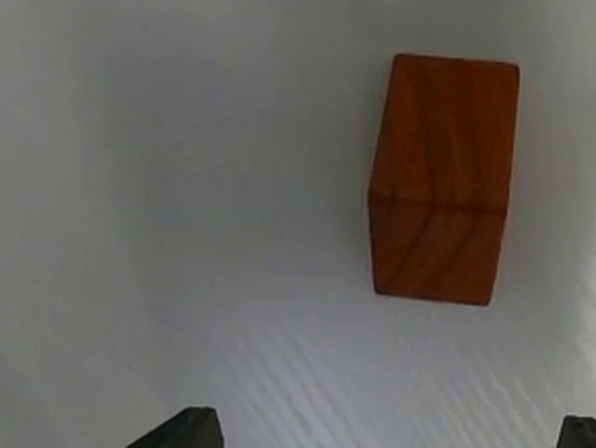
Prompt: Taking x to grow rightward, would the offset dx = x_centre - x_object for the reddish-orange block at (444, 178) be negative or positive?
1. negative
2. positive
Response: 1. negative

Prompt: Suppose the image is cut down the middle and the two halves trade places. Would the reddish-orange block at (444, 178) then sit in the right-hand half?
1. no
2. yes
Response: 1. no

